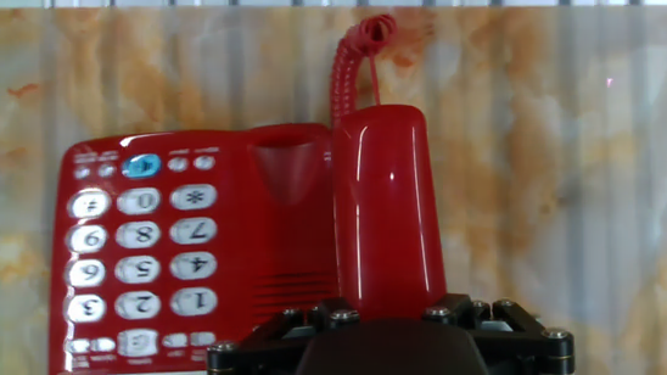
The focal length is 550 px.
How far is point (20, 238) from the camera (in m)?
0.343
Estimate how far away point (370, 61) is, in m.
0.317
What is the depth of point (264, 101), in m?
0.334
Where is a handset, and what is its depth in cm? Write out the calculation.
Position in the image: (387, 239)
Opposite edges: (334, 174), (430, 163)
Size in the image = √((430 - 334)² + (174 - 163)²) = 97 px
Real size ≈ 3.4 cm
Distance from the camera = focal length × real size / size in the image = 550 × 3.4 / 97 = 19.3 cm
